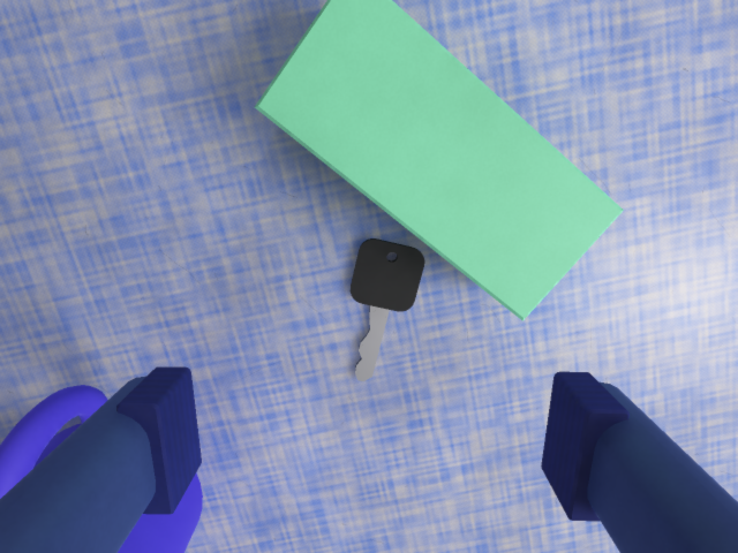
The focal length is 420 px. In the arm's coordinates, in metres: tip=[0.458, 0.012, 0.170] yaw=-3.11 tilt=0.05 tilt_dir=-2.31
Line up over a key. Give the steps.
Key: pixel (383, 292)
Where the gripper would land: (365, 304)
Offset right in the picture ≈ 0.007 m
Offset up in the picture ≈ 0.005 m
Picture right, in the arm's axes = (cos(yaw), sin(yaw)) = (cos(-3.11), sin(-3.11)) = (-1.000, -0.032)
Picture up, in the arm's axes = (-sin(yaw), cos(yaw)) = (0.032, -1.000)
Move = offset right × picture right + offset up × picture up = 0.007 × (-1.000, -0.032) + 0.005 × (0.032, -1.000) = (-0.007, -0.005) m
New position = tip + move = (0.458, 0.012) + (-0.007, -0.005) = (0.451, 0.007) m
Length of the move = √((-0.007)² + (-0.005)²) = 0.009 m
Already lined up (within 0.02 m)? 0.009 < 0.02, so yes
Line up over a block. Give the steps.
Block: pixel (437, 150)
Where the gripper would land: (365, 304)
Offset right in the picture ≈ 0.020 m
Offset up in the picture ≈ 0.056 m
Picture right, in the arm's axes = (cos(yaw), sin(yaw)) = (cos(-3.11), sin(-3.11)) = (-1.000, -0.032)
Picture up, in the arm's axes = (-sin(yaw), cos(yaw)) = (0.032, -1.000)
Move = offset right × picture right + offset up × picture up = 0.020 × (-1.000, -0.032) + 0.056 × (0.032, -1.000) = (-0.018, -0.057) m
New position = tip + move = (0.458, 0.012) + (-0.018, -0.057) = (0.440, -0.045) m
Length of the move = √((-0.018)² + (-0.057)²) = 0.060 m
Already lined up (within 0.02 m)? 0.060 ≥ 0.02, so no
